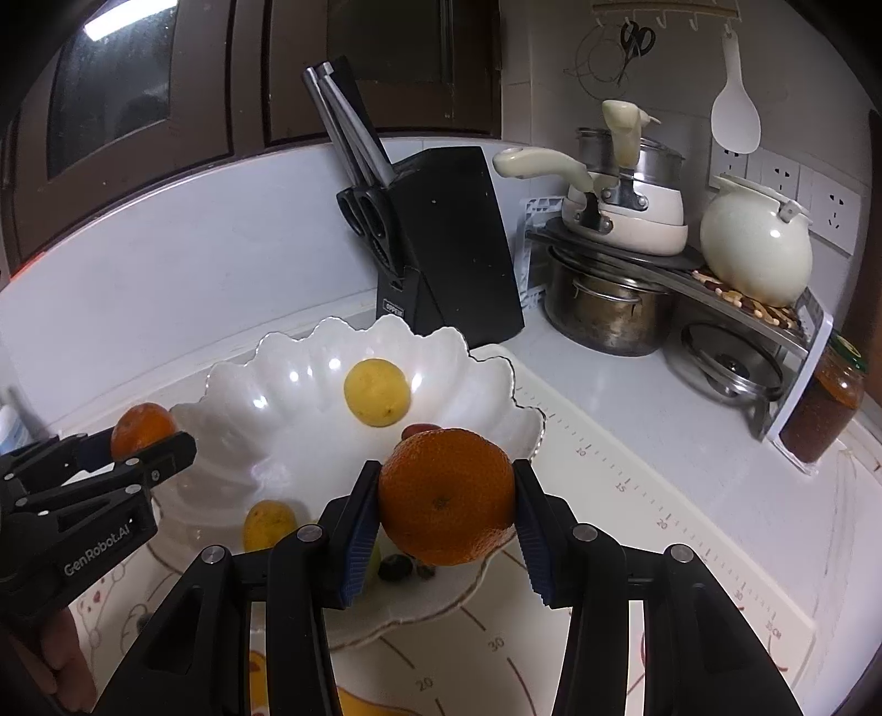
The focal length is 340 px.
Prompt: Moving straight at a fixed speed, which of the orange at [445, 488] or the knife block at [457, 282] would take the camera more seconds to touch?
Response: the knife block

Prompt: If fog creeps into the image from the top edge, which of the orange at [445, 488] or the knife block at [457, 282] is swallowed first?
Response: the knife block

